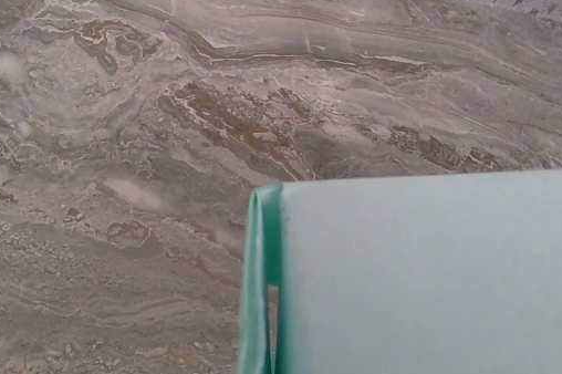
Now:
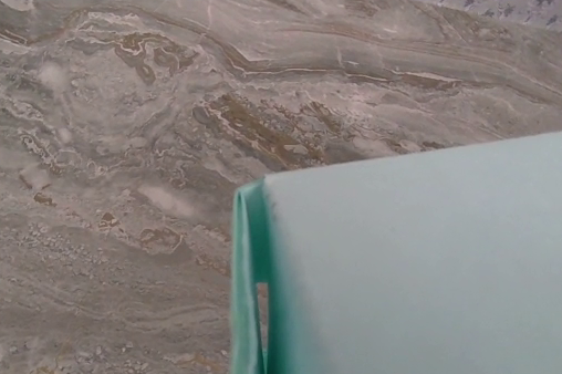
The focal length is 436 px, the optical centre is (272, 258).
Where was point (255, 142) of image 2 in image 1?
[223, 130]
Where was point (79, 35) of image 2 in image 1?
[35, 24]
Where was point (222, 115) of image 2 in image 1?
[189, 104]
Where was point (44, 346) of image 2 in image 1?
[11, 347]
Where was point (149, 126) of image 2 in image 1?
[113, 117]
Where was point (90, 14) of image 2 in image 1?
[46, 2]
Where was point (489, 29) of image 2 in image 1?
[457, 11]
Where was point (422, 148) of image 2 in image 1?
[391, 134]
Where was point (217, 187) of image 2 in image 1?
[185, 178]
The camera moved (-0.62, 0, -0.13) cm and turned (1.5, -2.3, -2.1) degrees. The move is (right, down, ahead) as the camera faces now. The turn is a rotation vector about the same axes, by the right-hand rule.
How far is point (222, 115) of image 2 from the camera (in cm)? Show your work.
Same point in image 1: (189, 104)
Lens distortion: small
Corrected for the turn = (189, 104) rotated by (-1.5, 2.3, 2.1) degrees = (213, 115)
Shift in x = 213 − 222 = -9 px, too small to triangulate
Estimated depth ≈ 28.9 cm
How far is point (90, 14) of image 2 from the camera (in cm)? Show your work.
Same point in image 1: (46, 2)
Lens distortion: small
Corrected for the turn = (46, 2) rotated by (-1.5, 2.3, 2.1) degrees = (80, 14)
Shift in x = 80 − 90 = -10 px
Pixels from centre = 80 − 272 = -192 px
Depth = (focal length × move right − pixels from centre × move ahead) / shift = (436 × (-0.62) − (-192) × (-0.13)) / (-10) = (-270.32 − 24.96) / (-10) = -295.28 / (-10) = 29.5 cm
